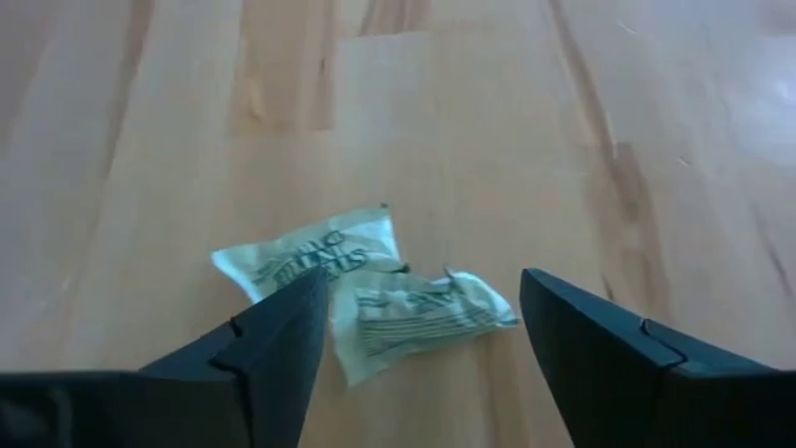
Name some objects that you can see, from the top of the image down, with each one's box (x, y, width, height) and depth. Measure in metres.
- light green paper packet: [211, 205, 196, 99], 0.131 m
- light green paper packet: [330, 271, 187, 115], 0.117 m

